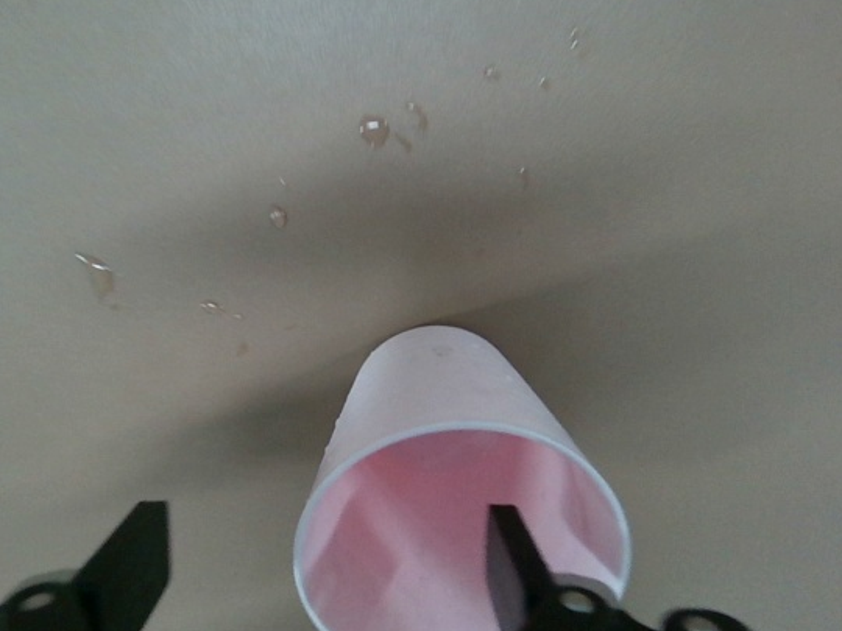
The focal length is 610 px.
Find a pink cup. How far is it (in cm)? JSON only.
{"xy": [370, 564], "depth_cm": 16.9}
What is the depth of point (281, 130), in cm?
18.6
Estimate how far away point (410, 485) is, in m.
0.211
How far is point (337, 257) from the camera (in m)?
0.199
